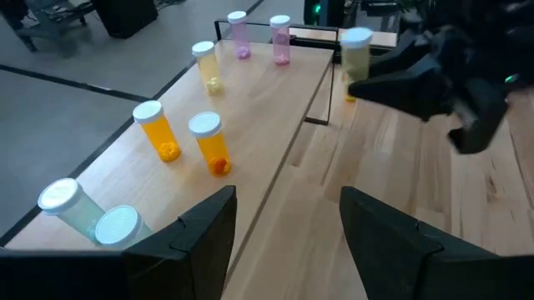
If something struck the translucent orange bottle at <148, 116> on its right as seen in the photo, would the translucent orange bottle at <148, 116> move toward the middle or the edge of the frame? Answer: the edge
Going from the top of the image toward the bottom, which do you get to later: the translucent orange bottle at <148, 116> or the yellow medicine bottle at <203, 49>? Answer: the translucent orange bottle
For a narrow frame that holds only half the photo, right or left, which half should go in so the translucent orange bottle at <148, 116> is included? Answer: left
